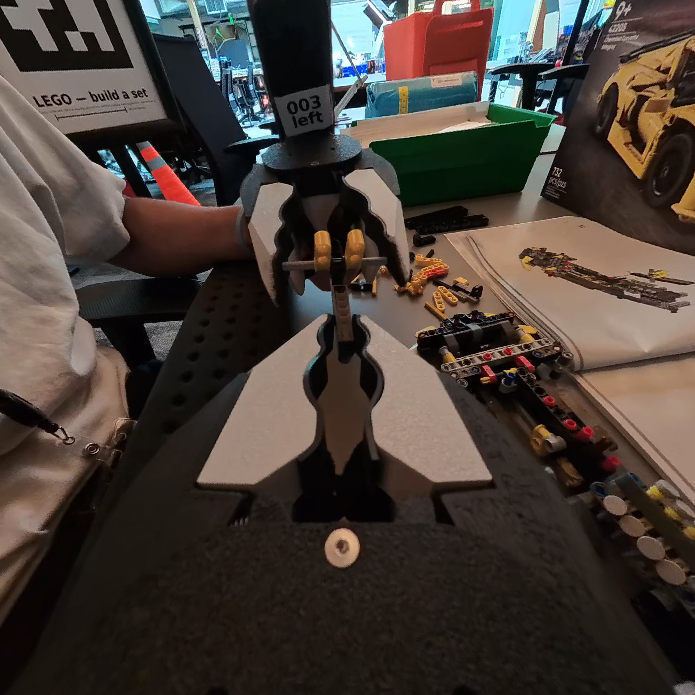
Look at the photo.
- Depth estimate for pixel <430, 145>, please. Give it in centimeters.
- It's 43cm away.
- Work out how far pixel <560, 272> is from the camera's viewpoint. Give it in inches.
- I'd say 13in.
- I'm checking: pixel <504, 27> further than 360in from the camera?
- no
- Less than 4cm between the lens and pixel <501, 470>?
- no
